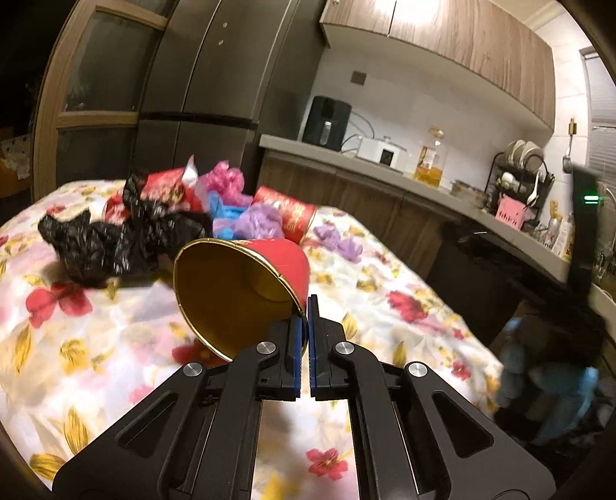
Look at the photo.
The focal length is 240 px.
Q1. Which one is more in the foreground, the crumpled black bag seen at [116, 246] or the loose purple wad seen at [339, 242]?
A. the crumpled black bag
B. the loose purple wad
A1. A.

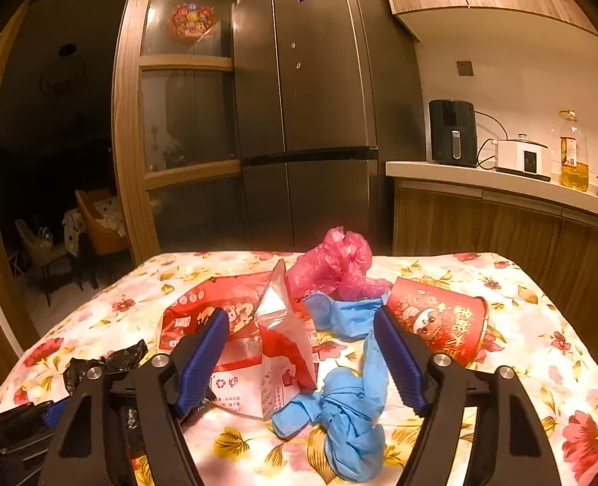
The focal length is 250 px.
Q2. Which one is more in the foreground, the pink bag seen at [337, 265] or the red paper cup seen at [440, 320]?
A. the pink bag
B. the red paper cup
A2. B.

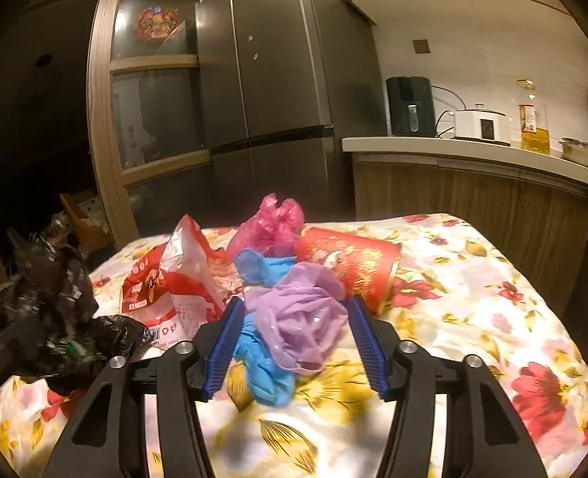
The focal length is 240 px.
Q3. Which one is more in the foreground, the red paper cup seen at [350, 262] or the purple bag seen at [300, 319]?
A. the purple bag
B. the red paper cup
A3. A.

